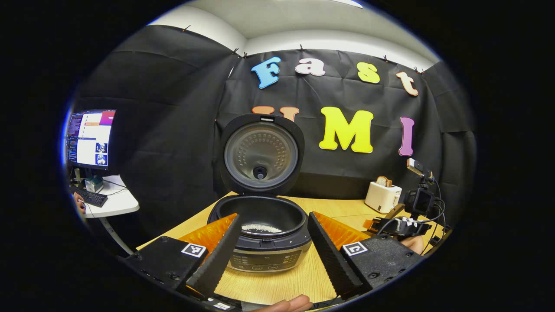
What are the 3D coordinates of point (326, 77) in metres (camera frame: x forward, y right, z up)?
(0.741, 0.337, 0.612)

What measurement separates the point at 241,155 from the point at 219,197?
2.320 feet

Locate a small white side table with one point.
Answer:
(113, 206)

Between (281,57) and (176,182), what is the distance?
129.2 centimetres

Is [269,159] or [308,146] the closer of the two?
[269,159]

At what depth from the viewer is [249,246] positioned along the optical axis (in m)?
0.15

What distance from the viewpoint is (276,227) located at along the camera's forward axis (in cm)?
30.3

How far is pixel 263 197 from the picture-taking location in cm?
34.2

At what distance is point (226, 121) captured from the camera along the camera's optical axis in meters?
0.86

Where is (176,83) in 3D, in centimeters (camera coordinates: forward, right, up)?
(56.8, -63.0, 52.5)

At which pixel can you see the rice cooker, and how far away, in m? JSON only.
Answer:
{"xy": [269, 247], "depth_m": 0.156}

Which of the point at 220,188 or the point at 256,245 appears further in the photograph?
the point at 220,188

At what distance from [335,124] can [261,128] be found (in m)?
0.58

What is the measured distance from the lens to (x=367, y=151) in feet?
2.21

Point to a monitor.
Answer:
[89,138]

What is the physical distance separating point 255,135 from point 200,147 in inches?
26.25

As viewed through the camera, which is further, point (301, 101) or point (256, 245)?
point (301, 101)

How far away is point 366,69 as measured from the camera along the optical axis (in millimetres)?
633

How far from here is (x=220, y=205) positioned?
0.27 metres

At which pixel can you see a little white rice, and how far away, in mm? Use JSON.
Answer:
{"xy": [261, 227], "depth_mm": 298}

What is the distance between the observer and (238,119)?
299 millimetres
